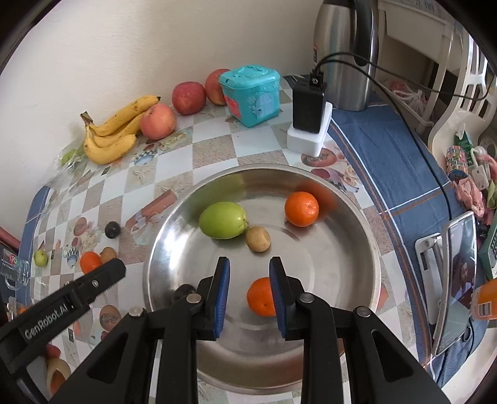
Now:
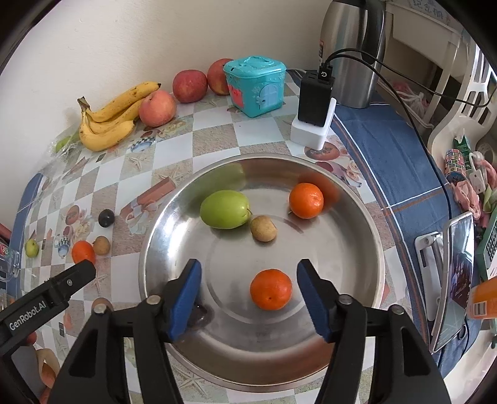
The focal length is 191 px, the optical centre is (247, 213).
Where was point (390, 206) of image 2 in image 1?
[388, 209]
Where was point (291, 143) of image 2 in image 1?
[288, 151]
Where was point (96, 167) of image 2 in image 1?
[102, 180]
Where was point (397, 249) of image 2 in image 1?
[396, 253]
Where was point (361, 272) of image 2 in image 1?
[357, 278]
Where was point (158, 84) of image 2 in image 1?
[158, 98]
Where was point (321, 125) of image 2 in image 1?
[317, 132]
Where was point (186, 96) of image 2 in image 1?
[185, 108]
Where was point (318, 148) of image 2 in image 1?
[315, 154]
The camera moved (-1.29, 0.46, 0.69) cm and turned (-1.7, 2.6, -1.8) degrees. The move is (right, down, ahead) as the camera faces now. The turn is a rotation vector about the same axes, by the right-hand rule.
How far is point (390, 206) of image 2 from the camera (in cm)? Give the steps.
In image 1: (388, 209)
Lens distortion: too large to triangulate
Estimated depth ≈ 19.4 cm
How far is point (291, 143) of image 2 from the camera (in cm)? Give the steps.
In image 1: (288, 151)
Lens distortion: too large to triangulate
Estimated depth ≈ 25.3 cm
